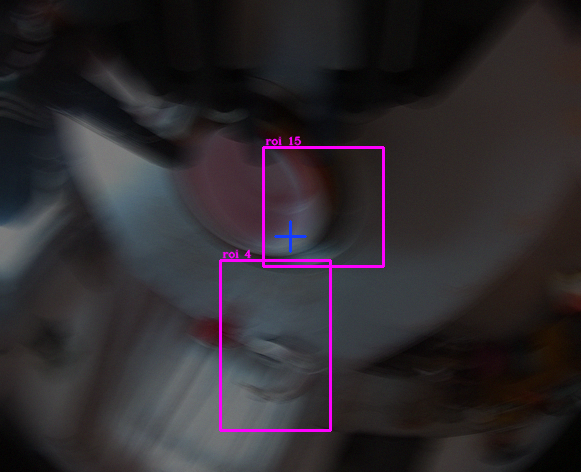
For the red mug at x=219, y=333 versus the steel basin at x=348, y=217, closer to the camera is the steel basin.
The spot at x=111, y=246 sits 1.61 meters from the camera.
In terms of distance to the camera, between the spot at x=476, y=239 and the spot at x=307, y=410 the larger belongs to the spot at x=307, y=410.
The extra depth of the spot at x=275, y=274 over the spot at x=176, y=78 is 0.26 meters.
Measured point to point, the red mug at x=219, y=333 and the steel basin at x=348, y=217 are 0.63 meters apart.
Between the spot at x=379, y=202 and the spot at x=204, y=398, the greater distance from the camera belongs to the spot at x=204, y=398.
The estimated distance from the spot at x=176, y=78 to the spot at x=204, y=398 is 1.89 meters.
